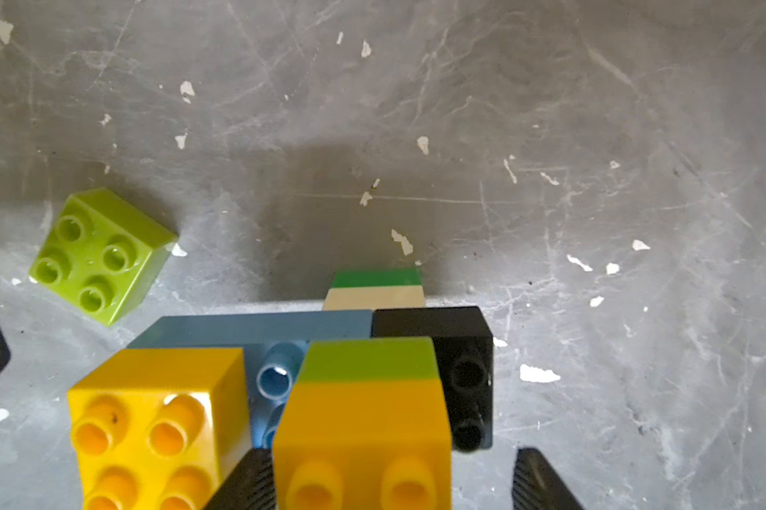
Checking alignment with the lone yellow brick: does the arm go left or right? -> left
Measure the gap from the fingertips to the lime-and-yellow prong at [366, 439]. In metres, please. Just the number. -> 0.021
